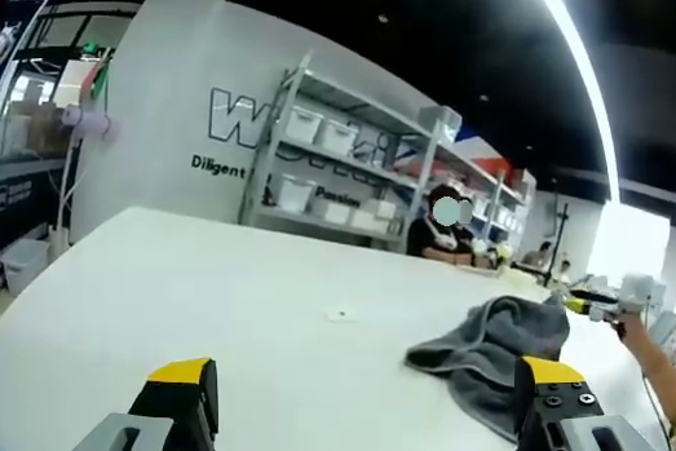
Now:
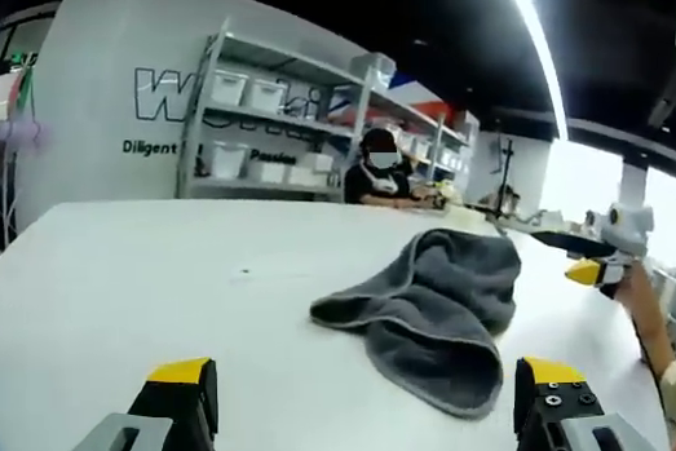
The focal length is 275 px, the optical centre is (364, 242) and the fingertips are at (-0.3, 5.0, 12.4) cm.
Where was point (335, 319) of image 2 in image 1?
[425, 364]
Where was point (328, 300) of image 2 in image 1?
[421, 349]
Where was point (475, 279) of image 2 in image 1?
[534, 341]
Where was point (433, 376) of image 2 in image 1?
[500, 413]
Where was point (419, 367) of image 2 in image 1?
[491, 406]
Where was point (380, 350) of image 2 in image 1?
[461, 391]
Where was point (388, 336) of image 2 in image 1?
[468, 381]
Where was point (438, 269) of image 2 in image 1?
[506, 330]
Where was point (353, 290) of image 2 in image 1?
[436, 341]
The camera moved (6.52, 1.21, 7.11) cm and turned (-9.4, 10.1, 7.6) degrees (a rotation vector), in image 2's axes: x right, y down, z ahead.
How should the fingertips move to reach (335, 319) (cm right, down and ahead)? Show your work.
In image 1: (425, 364)
Lens distortion: too large to triangulate
Depth ≈ 28.6 cm
Right of the camera ≈ -3.1 cm
Down from the camera ≈ 8.3 cm
From the fingertips = (right, down, depth) - fingertips = (-3.1, 8.3, 28.6) - (-0.3, 5.0, 12.4) = (-2.8, 3.3, 16.2) cm
Between the fingers? no
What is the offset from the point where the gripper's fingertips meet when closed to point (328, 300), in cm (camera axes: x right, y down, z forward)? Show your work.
In image 1: (421, 349)
Lens distortion: too large to triangulate
Depth ≈ 27.9 cm
Right of the camera = (x - centre x) · depth / focal length = (328 - 364) · 27.9 / 275 = -3.7 cm
Down from the camera = (y - centre y) · depth / focal length = (300 - 242) · 27.9 / 275 = 5.9 cm
From the fingertips = (right, down, depth) - fingertips = (-3.7, 5.9, 27.9) - (-0.3, 5.0, 12.4) = (-3.4, 0.9, 15.5) cm
Between the fingers? no
